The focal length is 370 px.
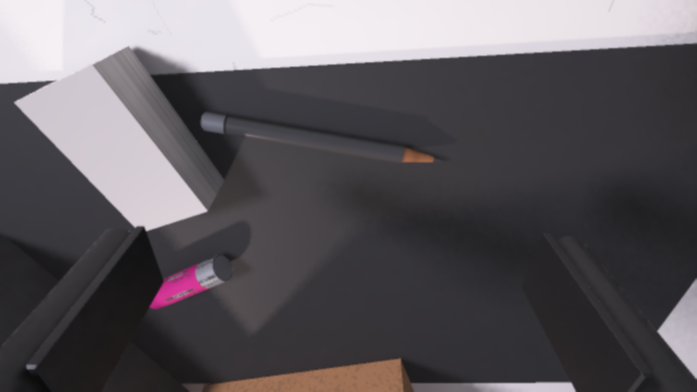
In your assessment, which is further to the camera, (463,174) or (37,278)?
(37,278)

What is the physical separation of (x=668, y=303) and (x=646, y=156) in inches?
4.33

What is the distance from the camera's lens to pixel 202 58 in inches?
5.33

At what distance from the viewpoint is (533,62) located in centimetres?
13.1

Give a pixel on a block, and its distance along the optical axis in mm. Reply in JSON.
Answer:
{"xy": [126, 141], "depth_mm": 129}

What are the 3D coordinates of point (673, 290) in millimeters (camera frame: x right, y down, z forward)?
(177, 51, 200)

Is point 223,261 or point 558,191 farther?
point 223,261

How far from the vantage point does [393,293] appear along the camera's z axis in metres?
0.21

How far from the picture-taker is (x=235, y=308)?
0.22 meters

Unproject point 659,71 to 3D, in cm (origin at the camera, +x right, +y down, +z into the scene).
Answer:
(11.1, -4.5, 13.1)

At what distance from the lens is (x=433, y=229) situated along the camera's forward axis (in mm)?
179

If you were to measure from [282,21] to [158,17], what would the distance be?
43 mm

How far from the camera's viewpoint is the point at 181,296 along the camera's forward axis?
0.635 ft

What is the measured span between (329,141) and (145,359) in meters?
0.22

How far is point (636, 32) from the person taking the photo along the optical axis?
12.6 centimetres

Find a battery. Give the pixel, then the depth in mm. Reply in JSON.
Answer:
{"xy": [193, 281], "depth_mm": 187}

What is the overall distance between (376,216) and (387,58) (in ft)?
0.24

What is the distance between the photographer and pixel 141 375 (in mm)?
248

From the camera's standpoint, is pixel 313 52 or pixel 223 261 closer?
pixel 313 52
